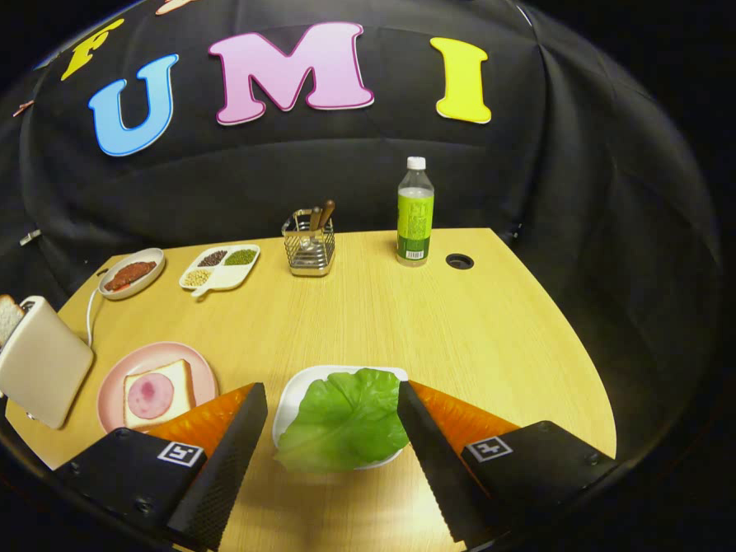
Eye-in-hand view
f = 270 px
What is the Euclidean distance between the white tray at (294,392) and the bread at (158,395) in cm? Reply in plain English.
From the white tray at (294,392) to the bread at (158,395) it is 17.4 cm.
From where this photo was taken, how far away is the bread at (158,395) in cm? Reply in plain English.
Seen from the camera, the bread at (158,395) lies at a depth of 22.1 cm.
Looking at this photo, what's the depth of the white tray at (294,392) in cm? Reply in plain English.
The picture puts the white tray at (294,392) at a depth of 27.6 cm.
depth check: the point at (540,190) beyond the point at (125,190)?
yes
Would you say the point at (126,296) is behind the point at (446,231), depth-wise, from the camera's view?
no
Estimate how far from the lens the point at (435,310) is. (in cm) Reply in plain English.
The distance between the camera and the point at (435,310) comes out to 40.7 cm.
